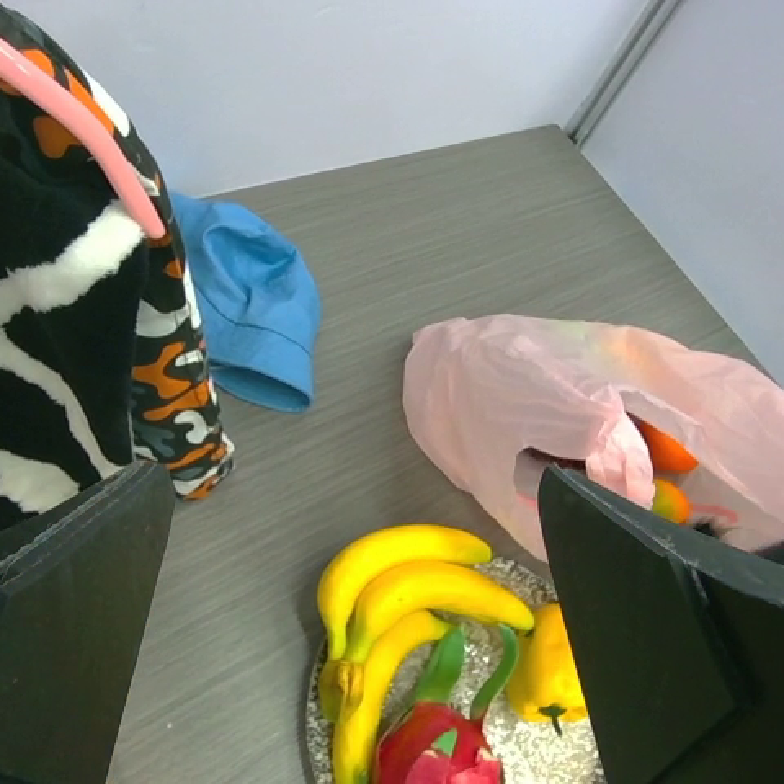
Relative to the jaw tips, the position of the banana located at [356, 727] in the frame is lower.
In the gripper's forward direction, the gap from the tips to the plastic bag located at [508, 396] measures 20.1 cm.
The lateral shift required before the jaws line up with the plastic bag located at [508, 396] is 10.3 cm to the right.
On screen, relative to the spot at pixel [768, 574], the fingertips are higher.
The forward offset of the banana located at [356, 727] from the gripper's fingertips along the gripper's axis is 3.0 cm.
